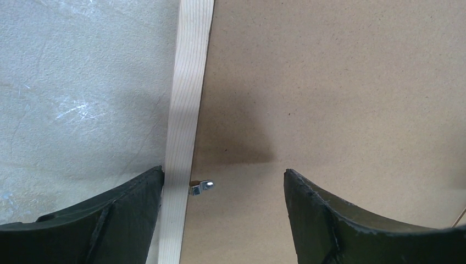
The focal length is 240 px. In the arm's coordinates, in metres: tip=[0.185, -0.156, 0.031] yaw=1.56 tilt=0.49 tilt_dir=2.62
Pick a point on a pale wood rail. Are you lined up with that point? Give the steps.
Pale wood rail: at (187, 110)
Where the gripper would land: (219, 160)
Gap right in the image ≈ -0.018 m
Gap up in the image ≈ 0.038 m
Image right, in the arm's axes = (cos(yaw), sin(yaw)) = (cos(1.56), sin(1.56)) = (0.011, 1.000)
Image up, in the arm's axes = (-sin(yaw), cos(yaw)) = (-1.000, 0.011)
Move = gap right * image right + gap up * image up = -0.018 * (0.011, 1.000) + 0.038 * (-1.000, 0.011) = (-0.038, -0.018) m
New position = tip + move = (0.185, -0.156) + (-0.038, -0.018) = (0.147, -0.174) m
Distance to move = sqrt((-0.038)^2 + (-0.018)^2) = 0.042 m
Lined up (within 0.02 m)? 0.042 >= 0.02, so no
